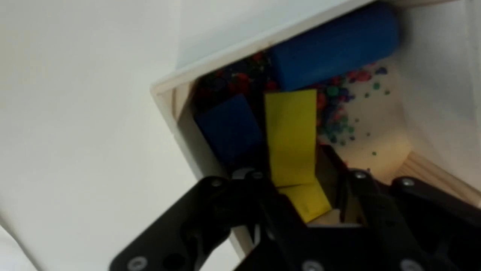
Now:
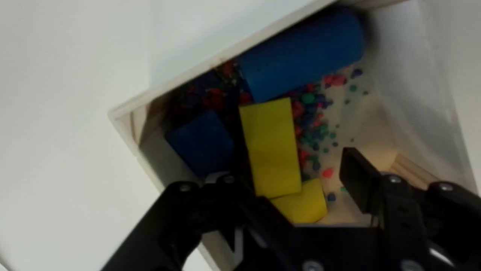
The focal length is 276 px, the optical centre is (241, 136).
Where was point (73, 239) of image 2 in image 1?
[87, 216]
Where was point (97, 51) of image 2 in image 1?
[134, 28]
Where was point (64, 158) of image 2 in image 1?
[88, 134]
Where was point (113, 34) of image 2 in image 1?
[153, 13]
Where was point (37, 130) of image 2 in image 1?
[63, 103]
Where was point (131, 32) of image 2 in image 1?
[172, 13]
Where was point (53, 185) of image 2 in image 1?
[73, 161]
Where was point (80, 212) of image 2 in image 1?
[98, 189]
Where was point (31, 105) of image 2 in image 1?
[60, 78]
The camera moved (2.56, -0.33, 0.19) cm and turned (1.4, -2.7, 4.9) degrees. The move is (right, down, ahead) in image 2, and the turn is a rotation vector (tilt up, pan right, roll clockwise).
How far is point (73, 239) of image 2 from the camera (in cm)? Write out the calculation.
Match in image 1: (87, 216)
Lens distortion: small
Corrected for the turn = (87, 216) rotated by (-1.4, 2.7, -4.9) degrees = (110, 233)
Disparity in x = 110 - 73 = 37 px
Pixels from centre = 110 - 241 = -131 px
Depth = (focal length * move right - pixels from centre * move ahead) / disparity = (276 * 2.56 - (-131) * 0.19) / 37 = (706.56 - (-24.89)) / 37 = 731.45 / 37 = 19.8 cm
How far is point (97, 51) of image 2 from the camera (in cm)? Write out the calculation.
Match in image 1: (134, 28)
Lens distortion: small
Corrected for the turn = (134, 28) rotated by (-1.4, 2.7, -4.9) degrees = (141, 46)
Disparity in x = 141 - 97 = 44 px
Pixels from centre = 141 - 241 = -100 px
Depth = (focal length * move right - pixels from centre * move ahead) / disparity = (276 * 2.56 - (-100) * 0.19) / 44 = (706.56 - (-19)) / 44 = 725.56 / 44 = 16.5 cm
